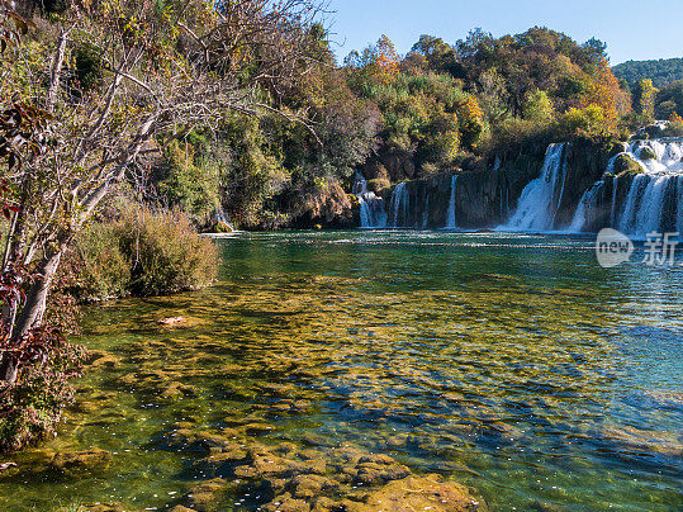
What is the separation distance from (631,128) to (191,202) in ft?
153

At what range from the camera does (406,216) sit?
50693mm

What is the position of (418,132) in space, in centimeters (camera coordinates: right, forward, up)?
(855, 5917, 1358)

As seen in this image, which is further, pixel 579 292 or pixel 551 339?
pixel 579 292

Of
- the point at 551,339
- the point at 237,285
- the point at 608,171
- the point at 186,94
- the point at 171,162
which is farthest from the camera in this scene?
the point at 608,171

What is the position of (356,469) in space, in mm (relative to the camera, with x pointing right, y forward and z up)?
(138, 4728, -1841)

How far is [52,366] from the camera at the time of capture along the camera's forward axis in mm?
5525

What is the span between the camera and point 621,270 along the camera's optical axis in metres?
18.3

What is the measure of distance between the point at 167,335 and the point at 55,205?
4997 millimetres

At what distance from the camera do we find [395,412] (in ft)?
19.9

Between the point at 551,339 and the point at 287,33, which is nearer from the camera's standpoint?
the point at 287,33

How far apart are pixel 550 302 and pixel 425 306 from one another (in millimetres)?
3027

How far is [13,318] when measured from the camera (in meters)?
4.92

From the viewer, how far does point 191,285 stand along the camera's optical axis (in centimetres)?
1413

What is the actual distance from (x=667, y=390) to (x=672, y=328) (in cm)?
393

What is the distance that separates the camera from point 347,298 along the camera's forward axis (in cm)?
1328

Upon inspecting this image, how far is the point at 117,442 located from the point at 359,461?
2379 millimetres

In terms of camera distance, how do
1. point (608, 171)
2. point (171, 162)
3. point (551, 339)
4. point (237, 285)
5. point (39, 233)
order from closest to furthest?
point (39, 233) < point (551, 339) < point (237, 285) < point (171, 162) < point (608, 171)

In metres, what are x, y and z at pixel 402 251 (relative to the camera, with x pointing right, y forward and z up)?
(2.95, 26.00, 0.22)

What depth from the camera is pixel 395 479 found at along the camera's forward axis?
4.52 meters

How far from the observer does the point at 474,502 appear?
4.19 meters

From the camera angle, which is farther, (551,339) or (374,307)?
(374,307)

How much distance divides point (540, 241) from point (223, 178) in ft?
73.5
